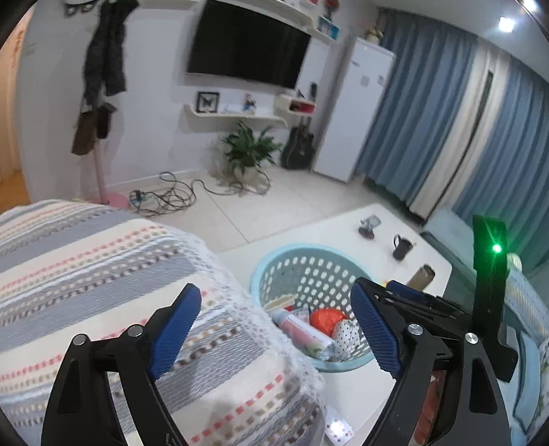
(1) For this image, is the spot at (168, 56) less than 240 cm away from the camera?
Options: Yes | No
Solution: Yes
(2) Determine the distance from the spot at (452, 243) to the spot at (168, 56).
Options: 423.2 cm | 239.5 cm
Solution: 239.5 cm
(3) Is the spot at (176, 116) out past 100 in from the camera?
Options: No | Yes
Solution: No
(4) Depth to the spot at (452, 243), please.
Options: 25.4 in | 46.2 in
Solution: 46.2 in
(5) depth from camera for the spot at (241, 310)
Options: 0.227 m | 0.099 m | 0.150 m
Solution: 0.227 m
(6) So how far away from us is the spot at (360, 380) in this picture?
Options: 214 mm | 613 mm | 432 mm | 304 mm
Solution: 432 mm
